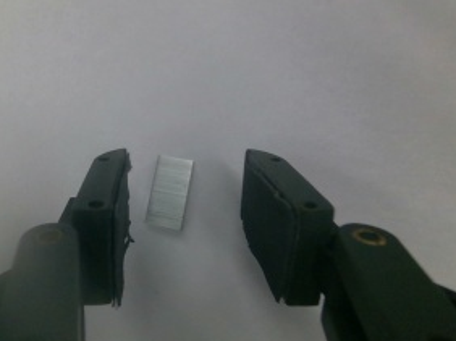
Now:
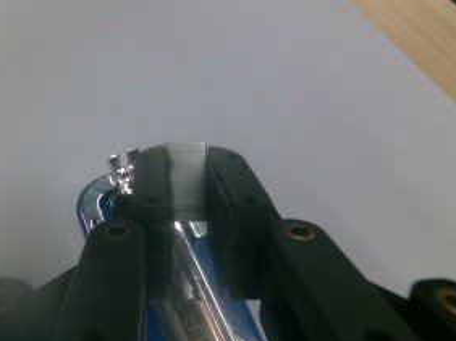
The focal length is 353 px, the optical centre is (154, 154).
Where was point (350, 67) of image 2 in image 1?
out of view
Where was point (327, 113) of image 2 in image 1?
out of view
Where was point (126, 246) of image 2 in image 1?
on the gripper
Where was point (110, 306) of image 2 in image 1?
on the gripper
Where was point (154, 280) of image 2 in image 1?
on the gripper
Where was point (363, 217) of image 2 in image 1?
out of view
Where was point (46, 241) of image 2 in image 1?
out of view
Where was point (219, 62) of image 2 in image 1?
out of view
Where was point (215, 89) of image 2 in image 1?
out of view
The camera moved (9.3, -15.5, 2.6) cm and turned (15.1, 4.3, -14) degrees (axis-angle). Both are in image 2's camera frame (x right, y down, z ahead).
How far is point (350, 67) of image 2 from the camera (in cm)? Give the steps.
In image 1: out of view, so can't triangulate
Estimated depth ≈ 22.4 cm
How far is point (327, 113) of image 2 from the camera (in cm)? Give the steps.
In image 1: out of view, so can't triangulate
Estimated depth ≈ 20.8 cm
